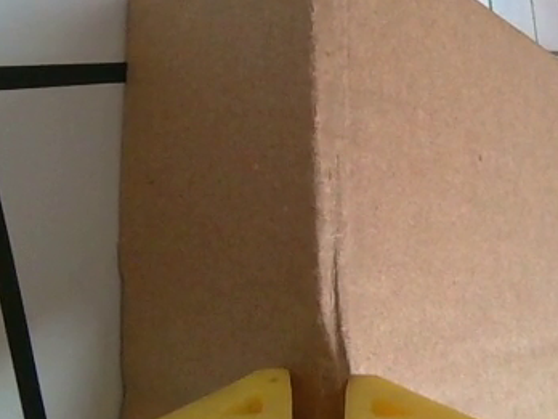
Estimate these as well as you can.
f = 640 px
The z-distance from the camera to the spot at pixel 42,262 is eleven centimetres.
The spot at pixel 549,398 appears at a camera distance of sixteen centimetres.
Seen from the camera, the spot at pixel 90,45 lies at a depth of twelve centimetres.
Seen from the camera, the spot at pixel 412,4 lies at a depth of twelve centimetres.
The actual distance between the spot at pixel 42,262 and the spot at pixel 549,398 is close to twelve centimetres.
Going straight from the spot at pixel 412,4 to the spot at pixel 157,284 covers seven centimetres.
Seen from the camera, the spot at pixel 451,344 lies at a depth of twelve centimetres.
